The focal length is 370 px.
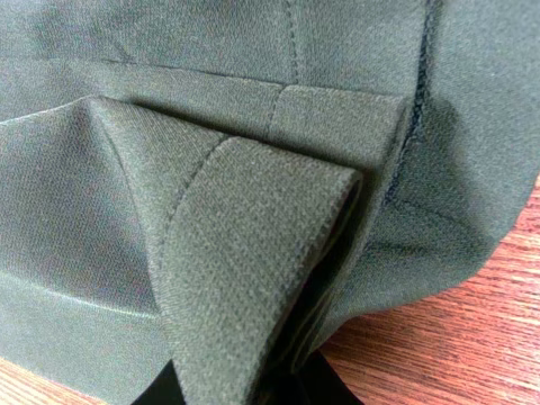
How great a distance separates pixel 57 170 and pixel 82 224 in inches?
0.75

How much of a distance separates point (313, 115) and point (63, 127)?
0.263ft

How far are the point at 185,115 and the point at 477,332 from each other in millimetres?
83

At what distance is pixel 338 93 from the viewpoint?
0.07m

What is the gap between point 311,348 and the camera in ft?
0.24

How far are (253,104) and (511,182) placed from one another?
0.175 ft

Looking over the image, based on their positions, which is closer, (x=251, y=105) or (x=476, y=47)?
(x=476, y=47)

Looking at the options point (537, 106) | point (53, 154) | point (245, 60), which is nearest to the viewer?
point (537, 106)

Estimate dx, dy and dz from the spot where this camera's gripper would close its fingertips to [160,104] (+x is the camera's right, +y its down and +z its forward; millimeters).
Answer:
(-25, -61, 1)

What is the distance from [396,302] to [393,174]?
0.03 meters

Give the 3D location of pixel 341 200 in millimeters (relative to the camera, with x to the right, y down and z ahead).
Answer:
(14, 0, 73)

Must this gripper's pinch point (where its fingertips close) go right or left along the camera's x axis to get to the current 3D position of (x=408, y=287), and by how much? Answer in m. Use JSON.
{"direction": "right", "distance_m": 0.033}

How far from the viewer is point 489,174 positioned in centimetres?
6.7

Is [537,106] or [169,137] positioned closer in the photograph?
[537,106]

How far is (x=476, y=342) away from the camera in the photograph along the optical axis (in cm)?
7.7

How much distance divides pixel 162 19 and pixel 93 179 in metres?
0.05

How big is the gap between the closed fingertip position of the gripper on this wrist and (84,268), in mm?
62

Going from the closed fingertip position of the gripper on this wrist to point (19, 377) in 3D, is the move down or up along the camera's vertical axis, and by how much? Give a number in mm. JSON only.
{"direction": "down", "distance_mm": 56}

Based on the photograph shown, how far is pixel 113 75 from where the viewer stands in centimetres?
10.1

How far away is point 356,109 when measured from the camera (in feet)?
0.24

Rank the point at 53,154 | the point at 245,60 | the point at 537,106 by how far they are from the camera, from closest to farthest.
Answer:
the point at 537,106
the point at 245,60
the point at 53,154

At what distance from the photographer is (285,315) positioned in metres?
0.07

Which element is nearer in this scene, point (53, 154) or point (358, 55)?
point (358, 55)

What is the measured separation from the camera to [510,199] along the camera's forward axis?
0.218ft

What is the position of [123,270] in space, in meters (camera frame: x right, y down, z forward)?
(-0.046, 0.021, 0.112)

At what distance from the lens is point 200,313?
0.241 feet

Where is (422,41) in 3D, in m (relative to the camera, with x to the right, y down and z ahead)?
(0.027, -0.029, 0.066)
